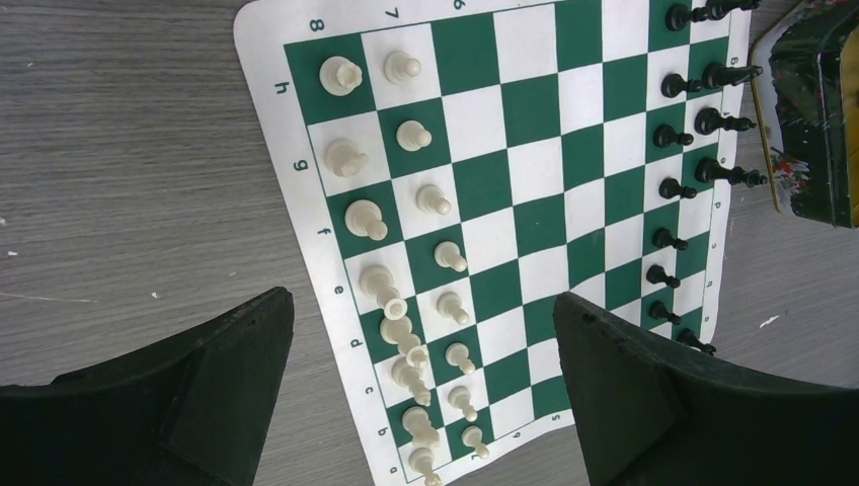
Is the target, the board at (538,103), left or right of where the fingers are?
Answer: right
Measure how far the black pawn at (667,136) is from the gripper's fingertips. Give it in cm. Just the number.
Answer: 24.3
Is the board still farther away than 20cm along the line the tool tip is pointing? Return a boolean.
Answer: false
